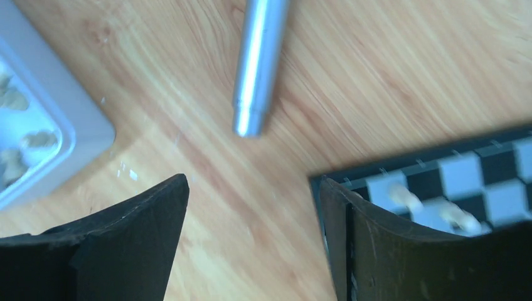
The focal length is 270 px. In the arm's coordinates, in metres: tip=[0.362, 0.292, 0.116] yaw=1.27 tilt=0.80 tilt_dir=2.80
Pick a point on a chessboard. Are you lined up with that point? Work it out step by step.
Chessboard: pixel (472, 174)
Where the gripper would land, going straight down: (254, 161)
Error right in the image ≈ 0.184 m
Error up in the image ≈ -0.011 m
Image right, in the arm's axes = (cos(yaw), sin(yaw)) = (cos(1.27), sin(1.27)) = (0.296, 0.955)
Image up, in the arm's axes = (-sin(yaw), cos(yaw)) = (-0.955, 0.296)
Move = error right · image right + error up · image up = 0.184 · (0.296, 0.955) + (-0.011) · (-0.955, 0.296) = (0.065, 0.172) m
New position = tip + move = (0.362, 0.292) + (0.065, 0.172) = (0.427, 0.464) m
Length of the move = √(0.065² + 0.172²) = 0.184 m
Lined up (within 0.02 m)? 0.184 ≥ 0.02, so no
